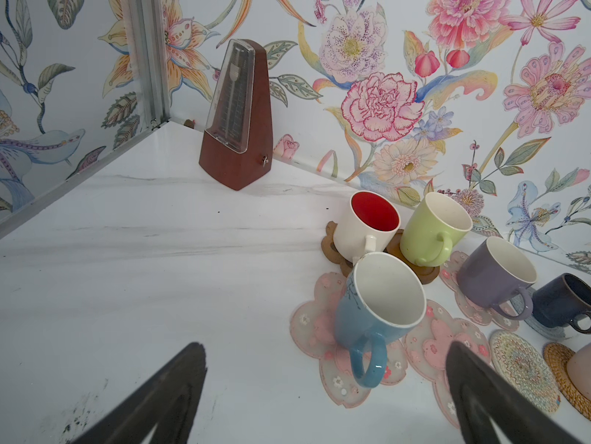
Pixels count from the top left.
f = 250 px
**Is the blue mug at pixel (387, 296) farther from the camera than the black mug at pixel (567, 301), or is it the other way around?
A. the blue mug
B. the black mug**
B

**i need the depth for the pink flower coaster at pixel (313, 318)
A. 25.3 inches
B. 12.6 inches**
B

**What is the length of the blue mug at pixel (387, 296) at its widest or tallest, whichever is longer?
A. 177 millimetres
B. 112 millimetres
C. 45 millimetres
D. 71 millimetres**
B

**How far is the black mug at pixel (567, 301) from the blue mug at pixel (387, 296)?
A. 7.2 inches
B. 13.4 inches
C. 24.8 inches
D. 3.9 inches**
B

